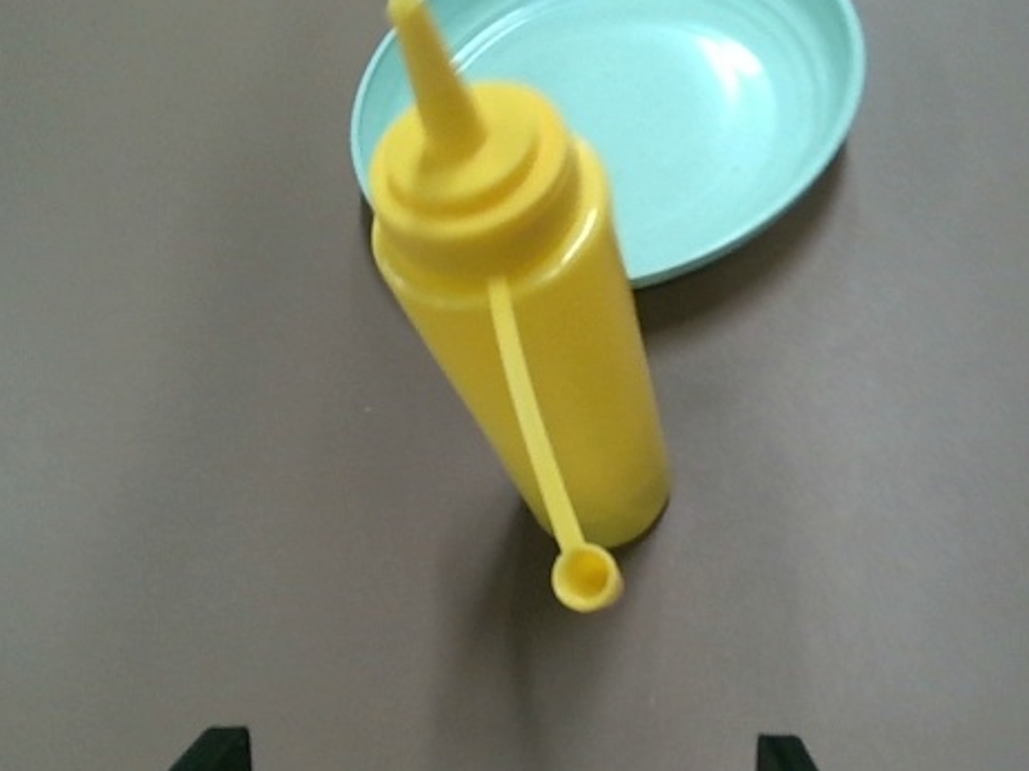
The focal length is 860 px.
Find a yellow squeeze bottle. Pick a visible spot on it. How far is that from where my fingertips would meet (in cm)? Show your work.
Where the fingertips would meet: pixel (511, 752), depth ~ 16.4 cm
Yellow squeeze bottle: pixel (496, 236), depth ~ 14.6 cm
Forward = object depth - fingertip depth = 14.6 - 16.4 = -1.8 cm
Right of the fingertips ~ -0.1 cm
Down from the fingertips ~ -9.4 cm
Total distance = sqrt(forward**2 + right**2 + down**2) = sqrt((-1.8)**2 + (-0.1)**2 + (-9.4)**2) = 9.6 cm
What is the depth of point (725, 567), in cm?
26.5
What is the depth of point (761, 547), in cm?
26.5
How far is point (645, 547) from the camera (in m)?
0.272
